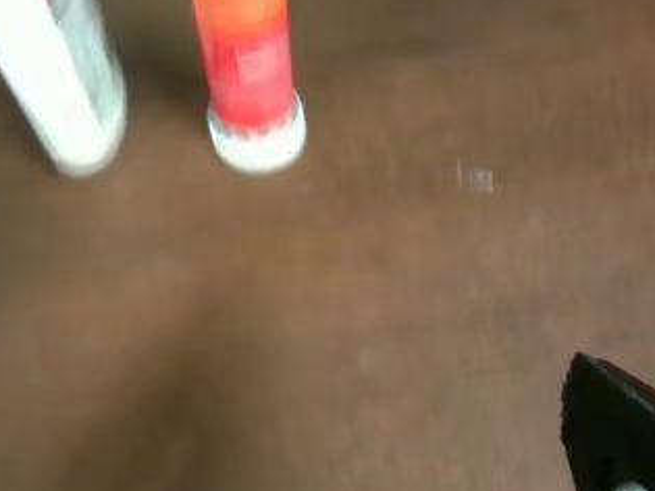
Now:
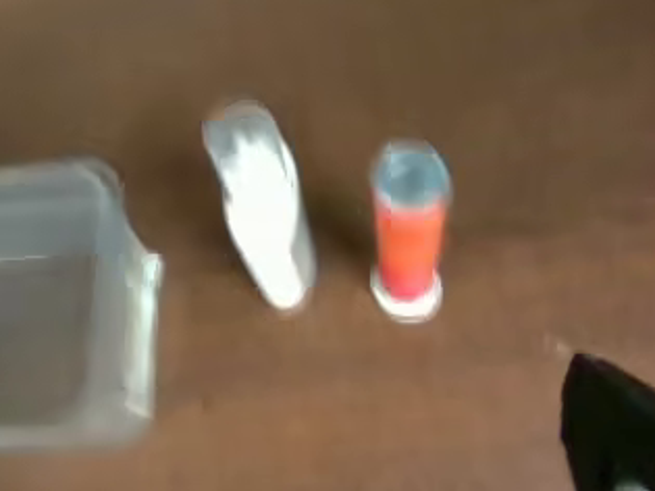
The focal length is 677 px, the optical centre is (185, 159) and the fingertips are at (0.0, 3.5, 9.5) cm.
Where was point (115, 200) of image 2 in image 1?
out of view
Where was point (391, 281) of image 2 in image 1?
[225, 85]
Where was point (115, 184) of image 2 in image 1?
out of view
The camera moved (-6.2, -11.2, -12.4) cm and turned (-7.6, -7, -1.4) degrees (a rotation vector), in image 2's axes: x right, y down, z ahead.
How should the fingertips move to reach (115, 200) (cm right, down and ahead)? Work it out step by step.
In image 1: out of view, so can't triangulate
Depth ≈ 33.5 cm
Right of the camera = (x - centre x) · depth / focal length = (115 - 185) · 33.5 / 677 = -3.5 cm
Down from the camera = (y - centre y) · depth / focal length = (200 - 159) · 33.5 / 677 = 2.0 cm
From the fingertips = (right, down, depth) - fingertips = (-3.5, 2.0, 33.5) - (0.0, 3.5, 9.5) = (-3.5, -1.5, 24.0) cm
Between the fingers? no
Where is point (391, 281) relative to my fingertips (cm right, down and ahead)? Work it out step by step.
In image 1: (225, 85)
Lens distortion: small
With the camera's turn undone = (225, 85) rotated by (7.6, 7, 1.4) degrees = (314, -8)
Shift in y = -8 - 281 = -289 px
Pixels from centre = -8 - 159 = -167 px
Depth = (focal length · move down - pixels from centre · move ahead) / shift = (677 · (-11.2) - (-167) · (-12.4)) / (-289) = (-7582.4 - 2070.8) / (-289) = -9653.2 / (-289) = 33.4 cm
Right of the camera = (x - centre x) · depth / focal length = (391 - 185) · 33.4 / 677 = 10.2 cm
Down from the camera = (y - centre y) · depth / focal length = (281 - 159) · 33.4 / 677 = 6.0 cm
From the fingertips = (right, down, depth) - fingertips = (10.2, 6.0, 33.4) - (0.0, 3.5, 9.5) = (10.2, 2.5, 23.9) cm
Between the fingers? no
